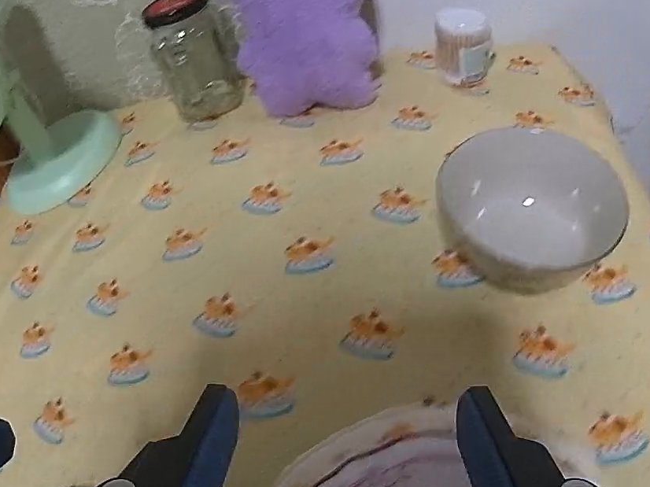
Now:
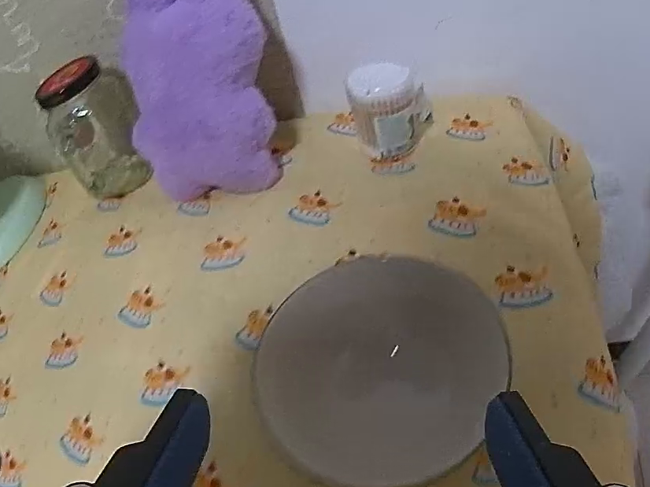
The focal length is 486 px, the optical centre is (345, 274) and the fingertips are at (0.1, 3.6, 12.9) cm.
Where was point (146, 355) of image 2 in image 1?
[282, 234]
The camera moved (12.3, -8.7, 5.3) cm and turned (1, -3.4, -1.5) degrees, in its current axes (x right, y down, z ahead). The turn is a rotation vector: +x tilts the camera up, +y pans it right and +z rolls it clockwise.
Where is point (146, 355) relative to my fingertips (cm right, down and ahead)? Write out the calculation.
Match in image 1: (282, 234)
Lens distortion: too large to triangulate
Depth: about 34.0 cm
Right of the camera: about -14.9 cm
Down from the camera: about 6.1 cm
Offset = (right, down, depth) - fingertips = (-14.9, 6.1, 34.0) - (0.1, 3.6, 12.9) = (-15.0, 2.5, 21.1) cm
Between the fingers? no
